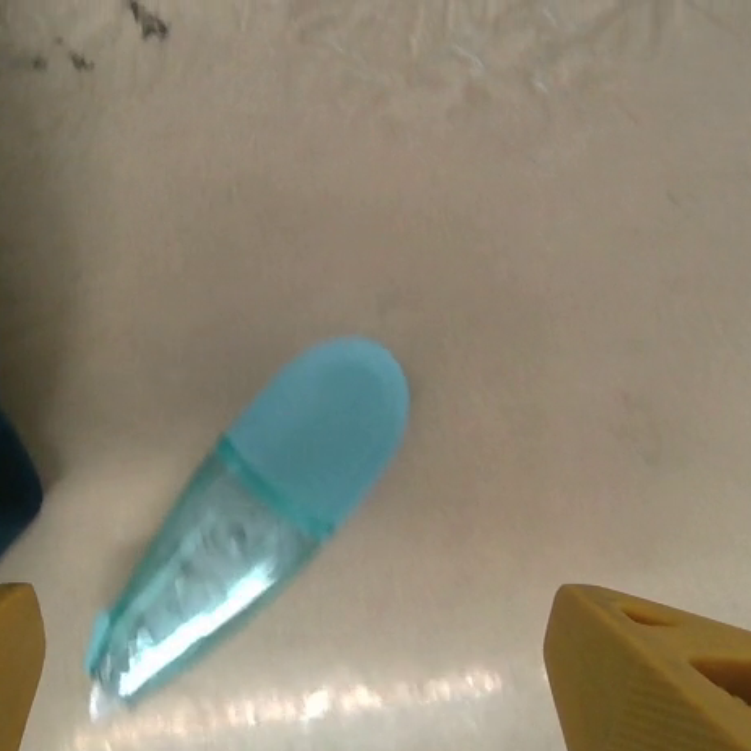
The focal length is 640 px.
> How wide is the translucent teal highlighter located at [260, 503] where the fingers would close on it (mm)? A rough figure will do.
My estimate is 28 millimetres.
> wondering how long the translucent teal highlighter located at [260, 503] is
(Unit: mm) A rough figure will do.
Best guess, 89 millimetres.
